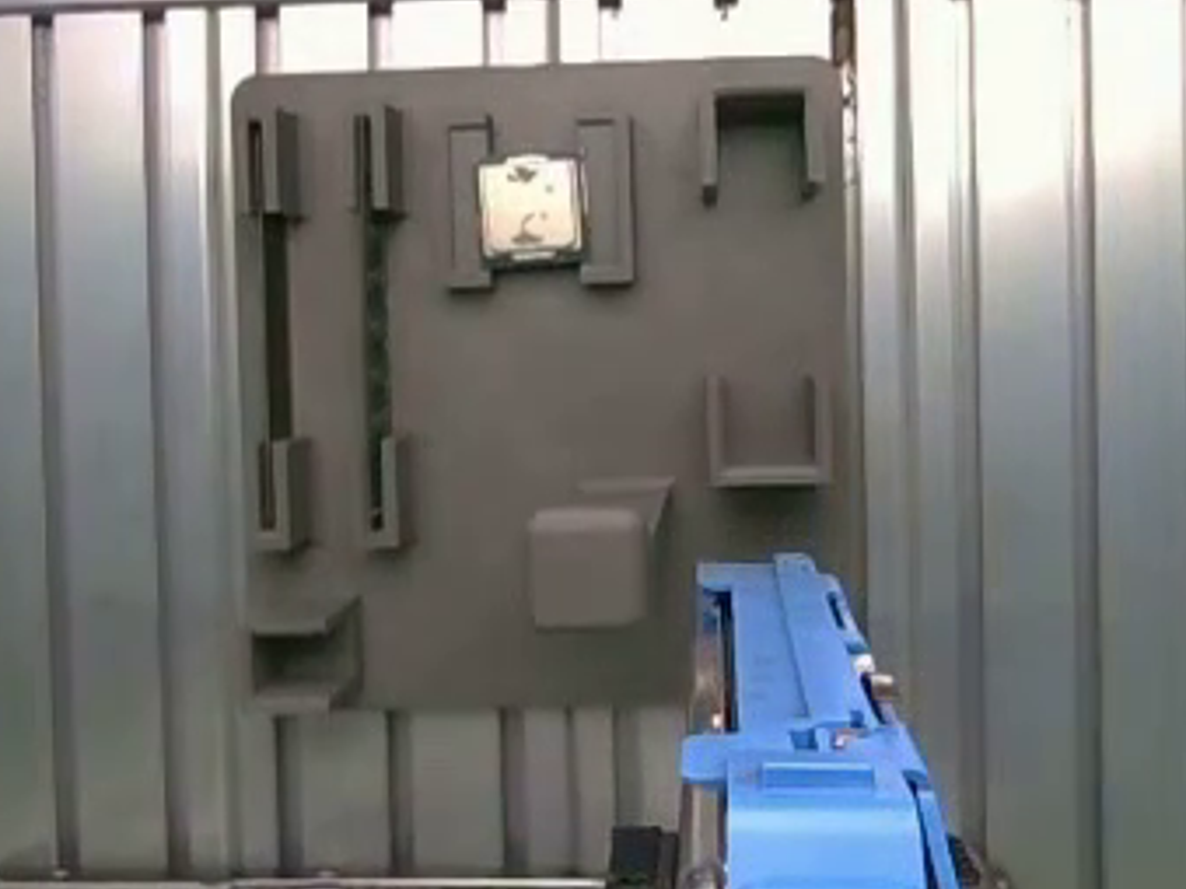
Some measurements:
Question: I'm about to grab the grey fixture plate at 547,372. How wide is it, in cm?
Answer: 20.1 cm.

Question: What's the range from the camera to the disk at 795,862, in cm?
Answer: 11.7 cm.

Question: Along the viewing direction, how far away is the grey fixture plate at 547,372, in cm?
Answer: 46.7 cm.

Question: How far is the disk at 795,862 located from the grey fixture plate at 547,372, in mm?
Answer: 357 mm.

